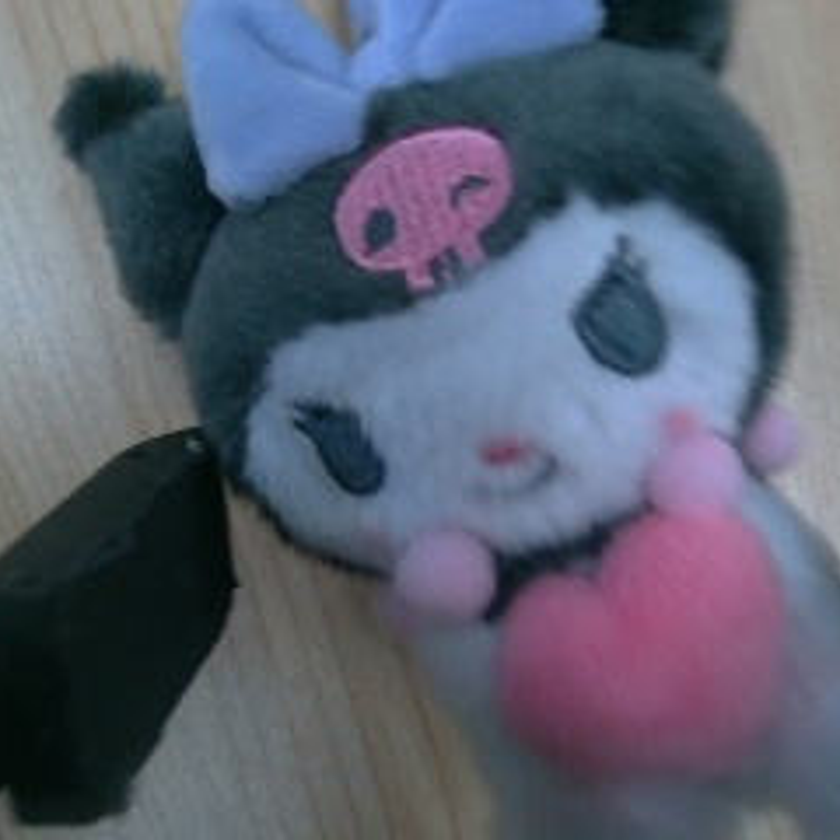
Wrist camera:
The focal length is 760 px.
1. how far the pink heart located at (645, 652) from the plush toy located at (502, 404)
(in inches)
1.0 inches
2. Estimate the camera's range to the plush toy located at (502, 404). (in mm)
69 millimetres
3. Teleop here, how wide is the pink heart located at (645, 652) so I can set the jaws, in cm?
2.4 centimetres
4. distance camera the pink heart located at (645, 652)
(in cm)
6.4 centimetres
